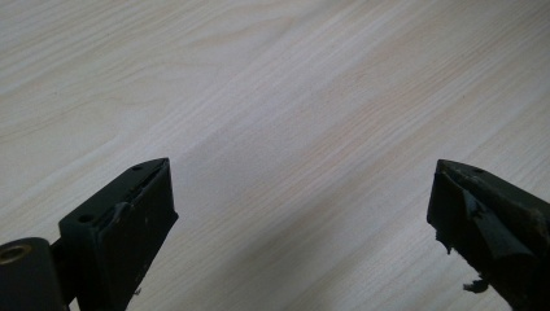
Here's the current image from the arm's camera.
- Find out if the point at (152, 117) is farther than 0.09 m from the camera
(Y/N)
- Y.
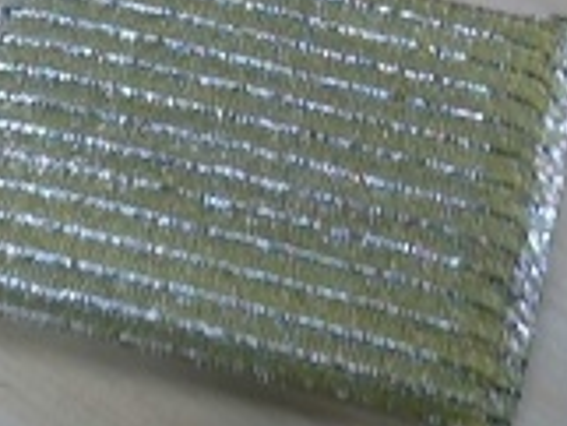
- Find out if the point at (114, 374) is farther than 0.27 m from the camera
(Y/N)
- N.
